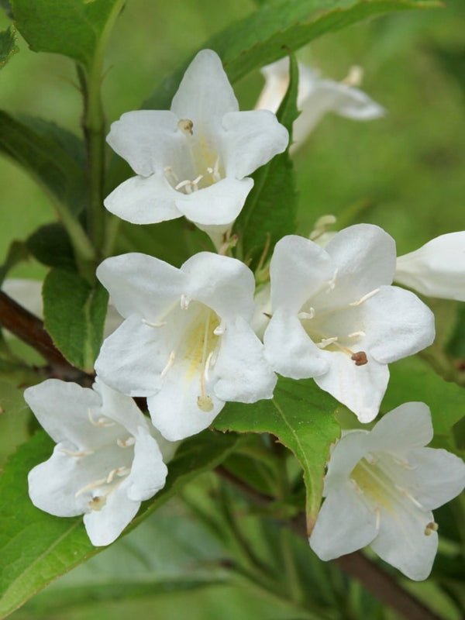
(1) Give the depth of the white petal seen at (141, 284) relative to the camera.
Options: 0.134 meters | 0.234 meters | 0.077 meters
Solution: 0.234 meters
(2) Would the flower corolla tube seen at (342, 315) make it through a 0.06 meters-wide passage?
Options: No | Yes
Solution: Yes
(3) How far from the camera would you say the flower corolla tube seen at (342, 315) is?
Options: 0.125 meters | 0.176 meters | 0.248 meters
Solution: 0.248 meters
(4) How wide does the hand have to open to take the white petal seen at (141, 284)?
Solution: 0.012 meters
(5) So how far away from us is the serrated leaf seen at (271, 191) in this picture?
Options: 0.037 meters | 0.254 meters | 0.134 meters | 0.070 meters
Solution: 0.254 meters
